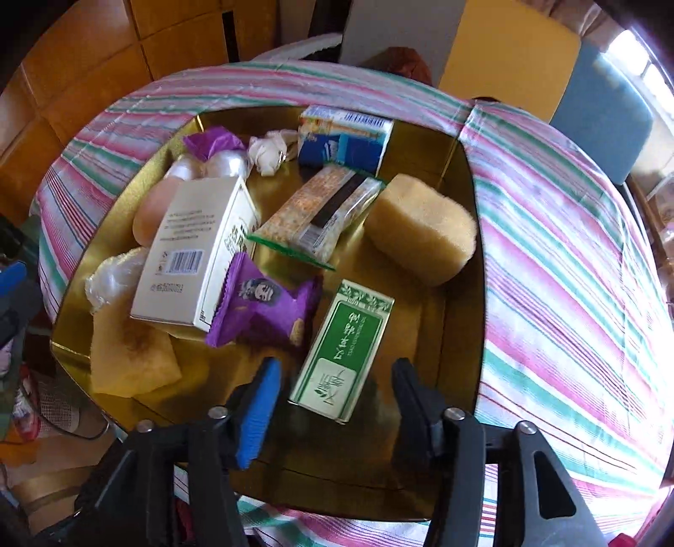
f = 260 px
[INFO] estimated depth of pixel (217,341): 125 millimeters.
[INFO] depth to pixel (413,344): 166 millimeters.
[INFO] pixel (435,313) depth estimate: 172 millimeters.
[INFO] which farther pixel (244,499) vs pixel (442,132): Pixel (442,132).
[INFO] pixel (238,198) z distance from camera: 142 millimeters.
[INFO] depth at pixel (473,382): 107 millimeters.
